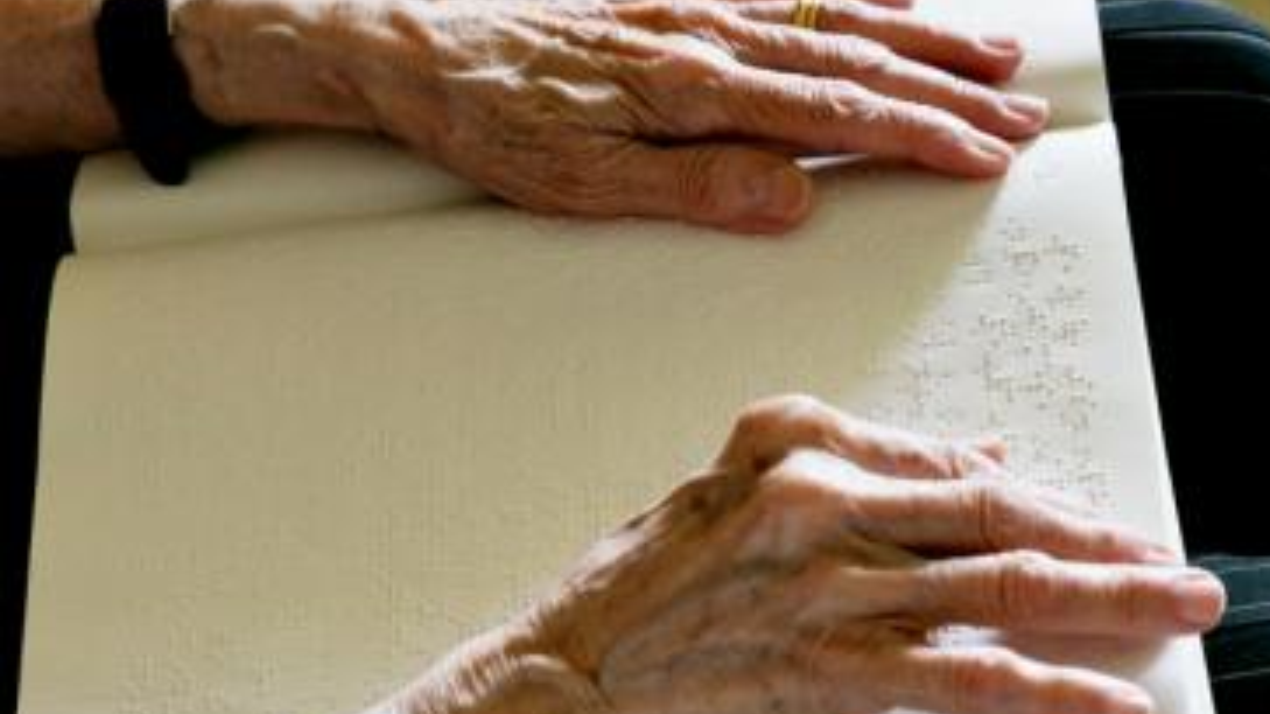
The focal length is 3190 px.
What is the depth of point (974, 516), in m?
0.70
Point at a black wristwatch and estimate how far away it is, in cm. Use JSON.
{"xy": [152, 50], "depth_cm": 79.9}
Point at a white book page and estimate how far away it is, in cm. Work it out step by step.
Position in the image: (523, 442)
Edge pixels: (40, 558), (1142, 358)
Size in the image = √((1142 - 40)² + (558 - 358)²) = 1120 px
Physical size ≈ 26.3 cm
Distance from the camera = focal length × physical size / size in the image = 3190 × 26.3 / 1120 = 74.9 cm
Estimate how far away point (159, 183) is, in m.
0.80
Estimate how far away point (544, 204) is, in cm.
78.4
